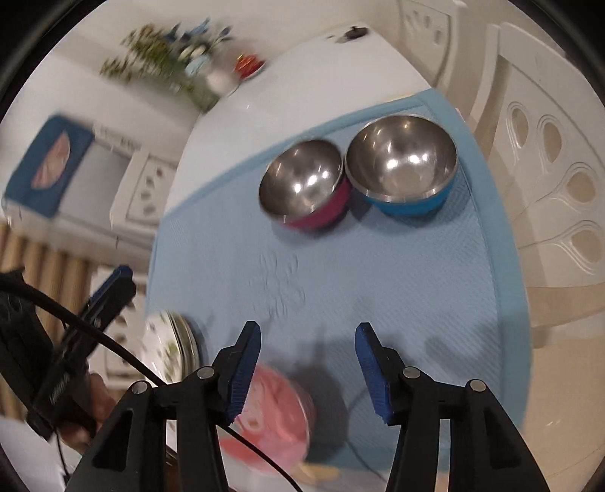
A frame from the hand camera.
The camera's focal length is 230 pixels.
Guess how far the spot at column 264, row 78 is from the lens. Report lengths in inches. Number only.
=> 22.7
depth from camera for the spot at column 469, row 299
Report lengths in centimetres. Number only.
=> 19.2
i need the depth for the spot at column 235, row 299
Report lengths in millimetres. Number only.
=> 353
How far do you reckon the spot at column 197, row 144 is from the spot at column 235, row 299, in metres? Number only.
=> 0.598
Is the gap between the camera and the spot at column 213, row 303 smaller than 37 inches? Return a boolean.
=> true
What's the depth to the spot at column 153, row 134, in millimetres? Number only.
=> 700
